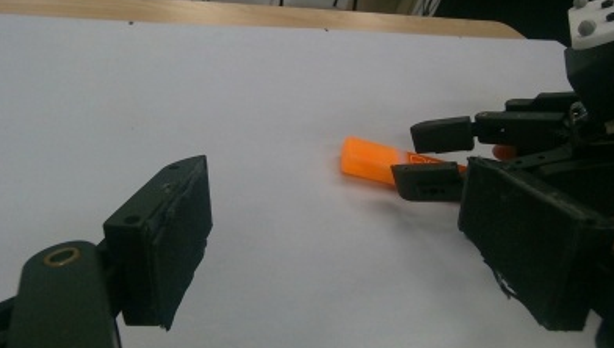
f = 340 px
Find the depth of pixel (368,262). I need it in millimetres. Looks like 193 mm.
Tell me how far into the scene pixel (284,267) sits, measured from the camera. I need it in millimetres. Looks like 180 mm.
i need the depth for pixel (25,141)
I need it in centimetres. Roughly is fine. Close to 20 cm.
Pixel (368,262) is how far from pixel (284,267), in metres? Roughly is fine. That's roughly 0.05 m.
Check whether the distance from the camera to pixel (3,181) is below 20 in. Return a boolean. True
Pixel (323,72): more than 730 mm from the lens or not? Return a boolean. False
